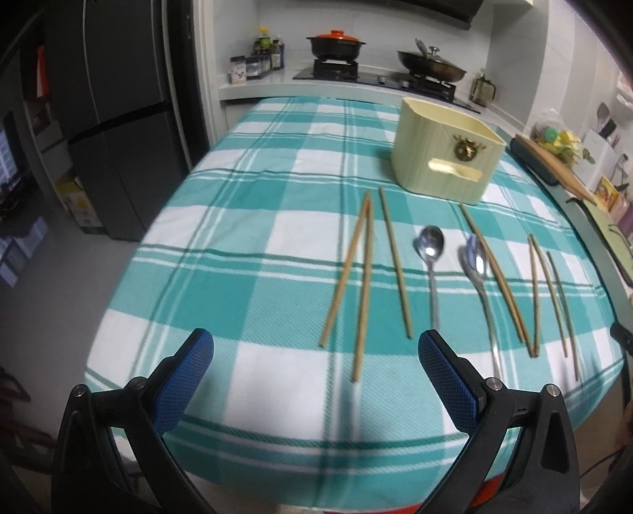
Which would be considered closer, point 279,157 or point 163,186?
point 279,157

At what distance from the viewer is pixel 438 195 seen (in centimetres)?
34.3

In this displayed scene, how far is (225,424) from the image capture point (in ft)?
0.485

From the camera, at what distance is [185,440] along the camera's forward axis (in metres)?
0.133

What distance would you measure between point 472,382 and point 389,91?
86.8 centimetres

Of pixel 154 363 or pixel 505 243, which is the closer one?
pixel 154 363

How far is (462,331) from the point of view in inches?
8.07

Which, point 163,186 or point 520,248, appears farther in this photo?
point 163,186

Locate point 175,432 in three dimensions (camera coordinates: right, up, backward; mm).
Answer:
(-111, -136, -136)

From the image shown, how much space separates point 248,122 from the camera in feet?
1.729

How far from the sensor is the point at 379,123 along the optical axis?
21.47 inches

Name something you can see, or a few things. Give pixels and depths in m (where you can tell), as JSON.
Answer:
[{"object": "red-lidded pot", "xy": [336, 44]}, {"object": "dark fridge", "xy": [107, 119]}, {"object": "small spoon", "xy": [431, 261], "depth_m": 0.260}, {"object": "teal checked tablecloth", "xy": [245, 285], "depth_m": 0.234}, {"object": "cream utensil box", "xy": [447, 158], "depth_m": 0.290}, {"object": "wok", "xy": [431, 67], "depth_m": 0.653}]

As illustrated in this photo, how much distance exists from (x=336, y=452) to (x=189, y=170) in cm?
101.8

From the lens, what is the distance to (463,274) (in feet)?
0.820

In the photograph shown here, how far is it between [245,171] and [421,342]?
358mm

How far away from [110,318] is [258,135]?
44.5 centimetres

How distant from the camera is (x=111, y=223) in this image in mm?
1122

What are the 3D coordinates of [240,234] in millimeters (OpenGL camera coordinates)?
(-87, 33, -277)
